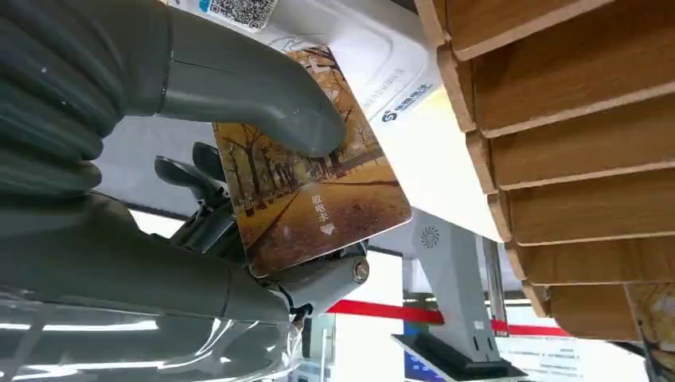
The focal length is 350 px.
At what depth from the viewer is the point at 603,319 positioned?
0.14 metres

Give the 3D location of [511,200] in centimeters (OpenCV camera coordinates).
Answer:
(6.6, 0.3, 13.1)

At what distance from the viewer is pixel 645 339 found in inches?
4.42

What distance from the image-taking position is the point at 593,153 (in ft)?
0.32

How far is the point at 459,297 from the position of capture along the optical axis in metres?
1.29

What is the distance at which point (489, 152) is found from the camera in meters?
0.11

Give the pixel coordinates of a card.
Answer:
(318, 200)

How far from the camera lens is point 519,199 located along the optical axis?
13.0 cm

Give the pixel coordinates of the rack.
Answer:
[573, 119]

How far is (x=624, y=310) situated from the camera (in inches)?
5.55

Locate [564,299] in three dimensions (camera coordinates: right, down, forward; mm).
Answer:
(103, 48, 155)

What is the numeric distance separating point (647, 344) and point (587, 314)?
0.04 meters

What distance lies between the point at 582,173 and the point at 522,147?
19 millimetres

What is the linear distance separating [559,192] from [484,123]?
0.05 meters

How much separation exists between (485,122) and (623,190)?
0.06 meters

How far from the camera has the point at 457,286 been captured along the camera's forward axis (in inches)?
51.37
